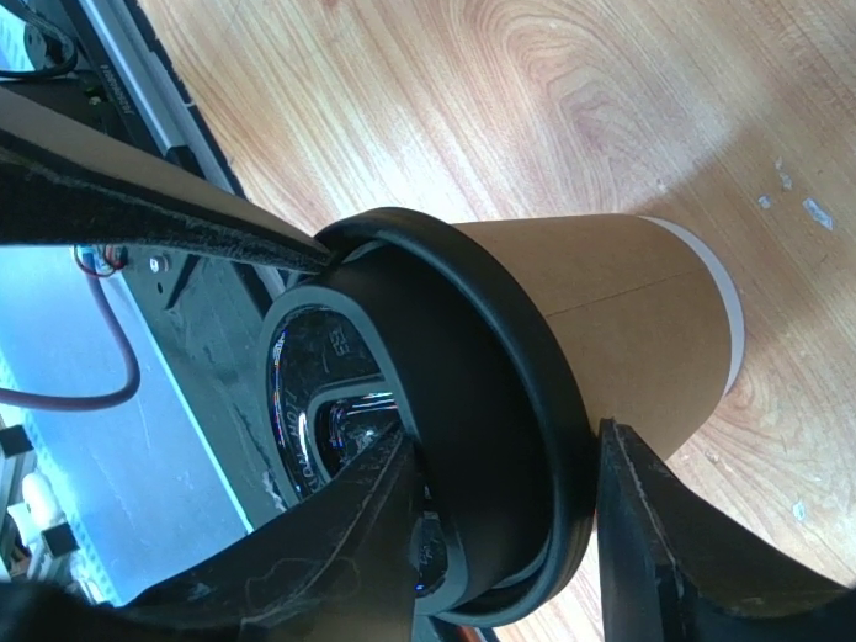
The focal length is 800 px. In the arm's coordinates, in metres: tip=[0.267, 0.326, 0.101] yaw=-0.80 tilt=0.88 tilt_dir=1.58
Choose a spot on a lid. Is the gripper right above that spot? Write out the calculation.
Lid: pixel (515, 351)
Spot straight below the gripper: (720, 334)
Gap right in the picture ≈ 0.007 m (as if seen from straight overhead; perspective puts the point's pixel left of the landing spot)
Gap up in the picture ≈ 0.021 m (as if seen from straight overhead; perspective puts the point's pixel below the landing spot)
Picture right, in the arm's axes = (cos(yaw), sin(yaw)) = (cos(-0.80), sin(-0.80)) = (0.697, -0.717)
Picture up, in the arm's axes = (-sin(yaw), cos(yaw)) = (0.717, 0.697)
Move = gap right * picture right + gap up * picture up = 0.007 * (0.697, -0.717) + 0.021 * (0.717, 0.697) = (0.020, 0.010) m
Target = tip + move = (0.267, 0.326) + (0.020, 0.010) = (0.287, 0.336) m
Distance to move = sqrt(0.020^2 + 0.010^2) = 0.022 m
Lined up (within 0.02 m)? 0.022 >= 0.02, so no
